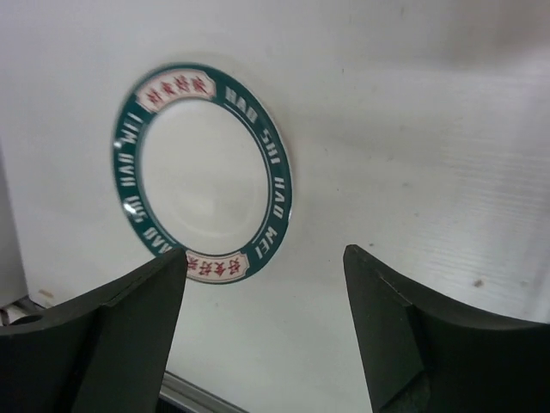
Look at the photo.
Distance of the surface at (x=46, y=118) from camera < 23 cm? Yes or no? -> No
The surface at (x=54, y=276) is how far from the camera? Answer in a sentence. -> I'd say 43.9 cm.
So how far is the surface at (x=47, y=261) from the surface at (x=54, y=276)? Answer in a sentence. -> It's about 2.2 cm.
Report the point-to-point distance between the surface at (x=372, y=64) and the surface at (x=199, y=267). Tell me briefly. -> 21.1 cm
